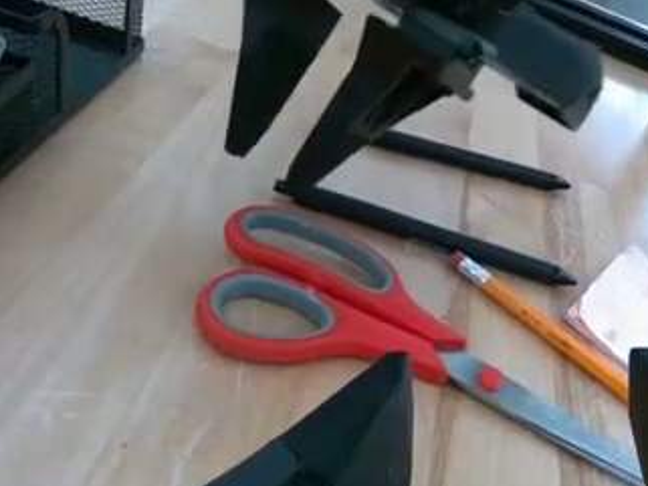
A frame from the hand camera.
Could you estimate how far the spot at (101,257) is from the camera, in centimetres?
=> 24.3
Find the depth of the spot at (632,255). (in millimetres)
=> 323
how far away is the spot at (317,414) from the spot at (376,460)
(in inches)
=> 0.4
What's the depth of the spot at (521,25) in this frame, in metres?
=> 0.197
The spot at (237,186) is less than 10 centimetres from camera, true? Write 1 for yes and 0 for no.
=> 0
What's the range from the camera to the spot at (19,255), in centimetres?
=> 23.6
